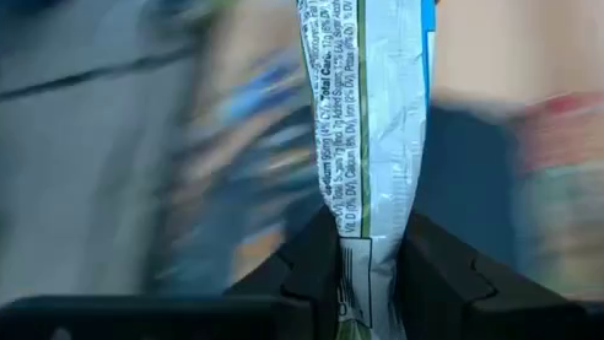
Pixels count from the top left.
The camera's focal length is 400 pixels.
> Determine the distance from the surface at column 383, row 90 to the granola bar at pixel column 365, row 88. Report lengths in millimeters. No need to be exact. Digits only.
4
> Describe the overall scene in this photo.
A dark gripper holds a shiny, light-coloured snack wrapper with nutrition text printed along it. Behind it, the background is heavily blurred, with a grey area on the left and a mix of colourful and dark shapes elsewhere.
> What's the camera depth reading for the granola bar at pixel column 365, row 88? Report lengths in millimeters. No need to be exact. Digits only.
87
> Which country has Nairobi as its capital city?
Nairobi is the capital city of Kenya.
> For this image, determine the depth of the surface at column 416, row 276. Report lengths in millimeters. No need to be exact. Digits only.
77
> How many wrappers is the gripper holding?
The gripper is holding one wrapper.
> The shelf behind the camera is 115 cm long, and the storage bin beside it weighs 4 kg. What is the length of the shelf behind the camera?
115 cm
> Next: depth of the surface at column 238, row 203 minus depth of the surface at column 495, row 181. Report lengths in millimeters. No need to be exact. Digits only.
101
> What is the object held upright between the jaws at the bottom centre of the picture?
A wrapped snack bar
